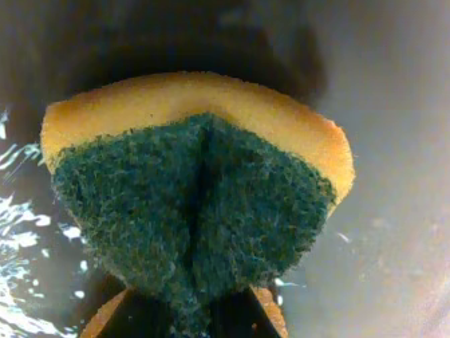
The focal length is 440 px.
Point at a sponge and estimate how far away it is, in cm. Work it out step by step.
Position in the image: (201, 168)
Opposite edges: (119, 82), (286, 269)
Size in pixels = √((286 − 119)² + (269 − 82)²) = 251 px
Real size ≈ 4.4 cm
Distance from the camera = focal length × real size / size in pixels = 440 × 4.4 / 251 = 7.7 cm
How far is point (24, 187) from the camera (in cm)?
9.6
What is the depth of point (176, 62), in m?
0.089
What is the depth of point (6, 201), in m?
0.097
